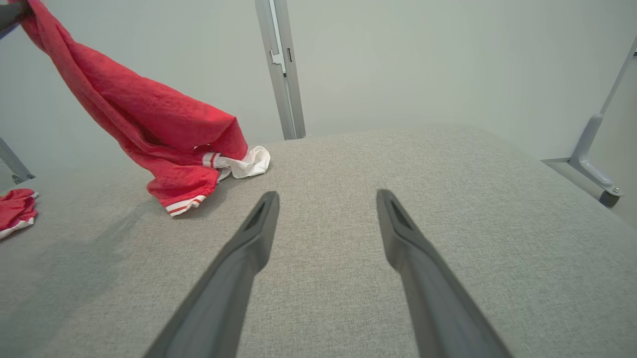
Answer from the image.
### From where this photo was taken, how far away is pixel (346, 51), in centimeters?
~67.7 cm

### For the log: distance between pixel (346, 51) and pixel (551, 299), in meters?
~0.673 m

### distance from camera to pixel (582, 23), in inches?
~24.9 in

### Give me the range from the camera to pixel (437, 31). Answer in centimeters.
~65.1 cm

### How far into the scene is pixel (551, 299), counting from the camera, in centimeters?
~20.0 cm

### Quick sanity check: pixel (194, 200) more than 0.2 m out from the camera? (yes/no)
yes

